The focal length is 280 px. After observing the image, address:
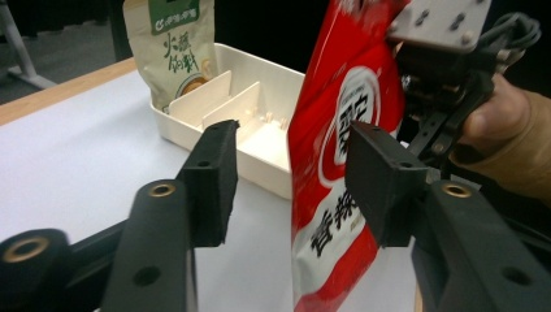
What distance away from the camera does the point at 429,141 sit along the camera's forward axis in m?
0.204

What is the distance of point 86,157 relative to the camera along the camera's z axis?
33.0 cm

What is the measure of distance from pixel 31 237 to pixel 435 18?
0.741ft

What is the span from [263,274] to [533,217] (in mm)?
361

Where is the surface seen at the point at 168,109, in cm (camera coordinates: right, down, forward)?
(-12.6, -5.5, 33.2)

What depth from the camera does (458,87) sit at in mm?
208

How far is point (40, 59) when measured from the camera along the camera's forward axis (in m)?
1.698

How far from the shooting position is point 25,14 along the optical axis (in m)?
1.806

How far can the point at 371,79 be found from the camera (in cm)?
16.6

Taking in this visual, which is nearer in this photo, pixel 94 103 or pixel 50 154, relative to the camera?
pixel 50 154

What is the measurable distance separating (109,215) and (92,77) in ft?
1.078

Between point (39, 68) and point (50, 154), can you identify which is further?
point (39, 68)

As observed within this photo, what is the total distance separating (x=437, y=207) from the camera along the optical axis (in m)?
0.071

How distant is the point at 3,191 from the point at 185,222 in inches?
13.01

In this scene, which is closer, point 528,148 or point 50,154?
point 528,148

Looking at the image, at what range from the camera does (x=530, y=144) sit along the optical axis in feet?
0.812

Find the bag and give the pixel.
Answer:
(325, 195)

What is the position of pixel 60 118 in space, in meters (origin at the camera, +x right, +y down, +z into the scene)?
(-0.287, -0.050, 0.374)
